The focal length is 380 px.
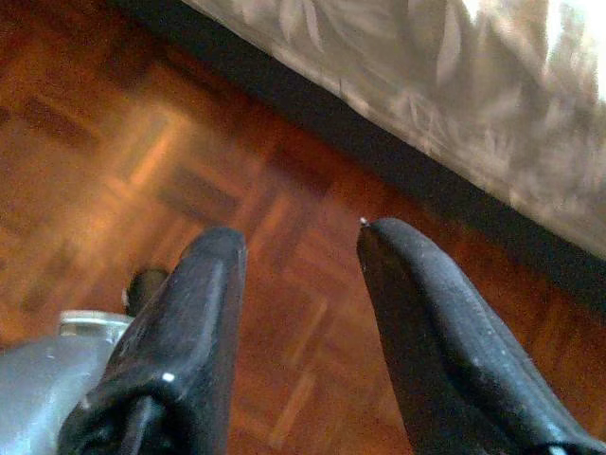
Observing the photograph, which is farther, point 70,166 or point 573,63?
point 70,166

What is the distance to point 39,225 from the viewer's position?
0.61 metres

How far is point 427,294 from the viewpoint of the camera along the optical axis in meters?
0.07

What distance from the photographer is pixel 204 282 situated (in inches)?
2.67

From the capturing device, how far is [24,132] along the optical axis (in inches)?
24.43

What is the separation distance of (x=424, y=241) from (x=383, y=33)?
1.302 feet

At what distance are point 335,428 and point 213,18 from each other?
0.71 metres

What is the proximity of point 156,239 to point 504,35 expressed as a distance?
0.57 metres

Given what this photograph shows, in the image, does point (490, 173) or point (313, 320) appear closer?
point (490, 173)

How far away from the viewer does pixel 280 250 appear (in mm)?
701

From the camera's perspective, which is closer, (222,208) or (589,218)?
(589,218)

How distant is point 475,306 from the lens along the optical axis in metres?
0.06

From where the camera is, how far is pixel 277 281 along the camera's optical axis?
697 mm

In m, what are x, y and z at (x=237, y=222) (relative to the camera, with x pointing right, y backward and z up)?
(-0.116, -0.687, 0.002)

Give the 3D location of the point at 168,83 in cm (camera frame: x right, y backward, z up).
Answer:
(-23.6, -67.0, 24.6)

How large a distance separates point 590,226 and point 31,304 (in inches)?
33.64

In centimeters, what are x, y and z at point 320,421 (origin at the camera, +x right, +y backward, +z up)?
(3.4, -70.0, -36.4)

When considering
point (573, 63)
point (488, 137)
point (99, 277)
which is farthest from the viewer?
point (99, 277)

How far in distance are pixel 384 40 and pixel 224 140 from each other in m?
0.36

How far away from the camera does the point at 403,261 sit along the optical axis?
74 millimetres

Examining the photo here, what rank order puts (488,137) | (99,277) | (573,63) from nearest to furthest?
1. (573,63)
2. (488,137)
3. (99,277)

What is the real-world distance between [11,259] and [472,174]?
719 mm

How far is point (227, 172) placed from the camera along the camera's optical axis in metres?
0.69
